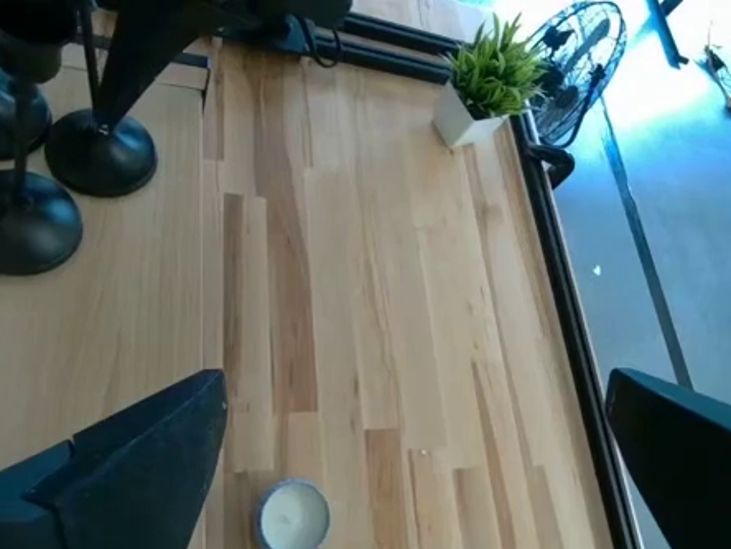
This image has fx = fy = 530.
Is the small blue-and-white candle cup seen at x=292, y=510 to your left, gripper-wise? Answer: Yes.
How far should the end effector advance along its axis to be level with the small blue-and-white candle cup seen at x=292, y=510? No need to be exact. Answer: 255 mm.
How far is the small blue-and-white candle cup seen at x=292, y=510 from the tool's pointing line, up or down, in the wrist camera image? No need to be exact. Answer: Target offset 265 mm down.
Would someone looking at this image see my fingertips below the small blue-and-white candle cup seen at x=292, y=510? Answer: No.
